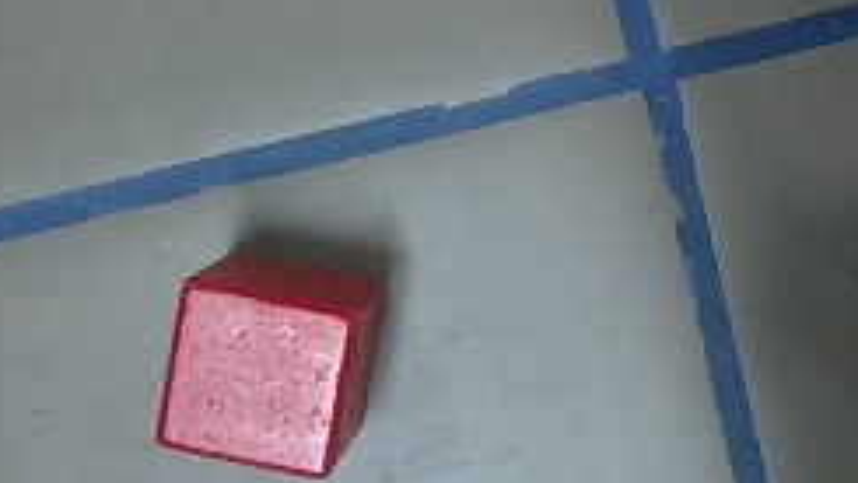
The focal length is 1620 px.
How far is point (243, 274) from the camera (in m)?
0.462
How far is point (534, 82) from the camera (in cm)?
48.0
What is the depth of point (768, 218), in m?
0.483
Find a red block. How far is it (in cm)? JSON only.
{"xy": [271, 369], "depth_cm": 44.4}
